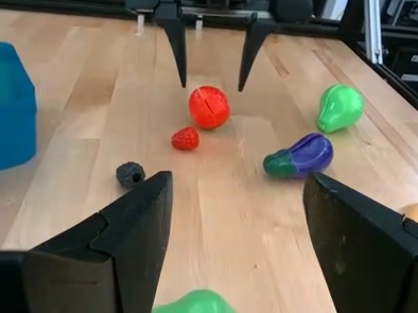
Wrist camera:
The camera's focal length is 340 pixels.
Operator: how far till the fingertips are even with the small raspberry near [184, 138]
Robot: 213 millimetres
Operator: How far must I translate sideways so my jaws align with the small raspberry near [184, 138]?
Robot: 31 millimetres to the left
